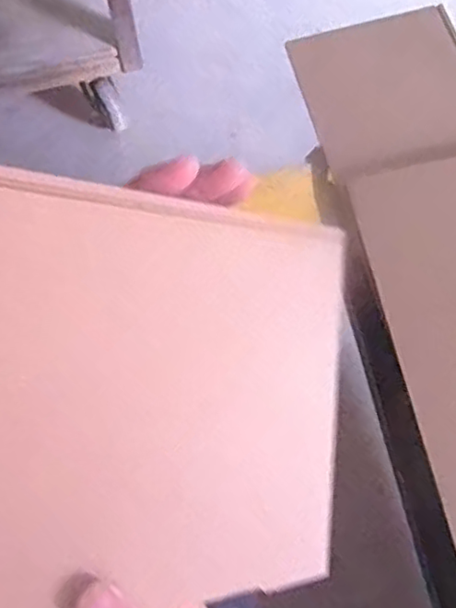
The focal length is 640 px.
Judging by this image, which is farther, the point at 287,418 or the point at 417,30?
the point at 417,30

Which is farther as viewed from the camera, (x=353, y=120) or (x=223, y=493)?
(x=353, y=120)

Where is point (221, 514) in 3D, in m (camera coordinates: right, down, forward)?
(-0.003, 0.110, 0.343)

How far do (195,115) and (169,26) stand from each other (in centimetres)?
34.4

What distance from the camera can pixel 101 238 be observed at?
0.292 meters

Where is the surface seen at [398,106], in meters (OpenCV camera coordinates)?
(0.199, -0.231, 0.724)

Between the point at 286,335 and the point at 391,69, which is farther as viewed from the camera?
the point at 391,69

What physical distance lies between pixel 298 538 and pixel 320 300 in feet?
0.436

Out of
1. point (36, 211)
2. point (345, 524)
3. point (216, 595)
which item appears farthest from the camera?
point (345, 524)

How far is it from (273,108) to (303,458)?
1451 mm

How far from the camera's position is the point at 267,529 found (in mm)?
353

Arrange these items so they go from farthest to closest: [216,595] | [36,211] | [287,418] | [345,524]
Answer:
[345,524] > [287,418] > [216,595] > [36,211]

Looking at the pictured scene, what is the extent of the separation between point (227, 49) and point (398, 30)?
1.145m

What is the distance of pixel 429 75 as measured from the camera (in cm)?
72.5

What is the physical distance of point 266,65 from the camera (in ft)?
5.747

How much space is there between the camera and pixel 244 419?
35.3cm

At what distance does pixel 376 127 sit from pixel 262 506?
505 mm

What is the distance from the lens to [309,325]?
369 mm

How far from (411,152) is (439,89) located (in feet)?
0.282

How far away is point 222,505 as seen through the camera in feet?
1.128

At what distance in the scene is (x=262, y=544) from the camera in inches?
13.81

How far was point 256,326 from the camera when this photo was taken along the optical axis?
350 millimetres

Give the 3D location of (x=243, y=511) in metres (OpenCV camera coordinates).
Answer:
(0.009, 0.111, 0.349)
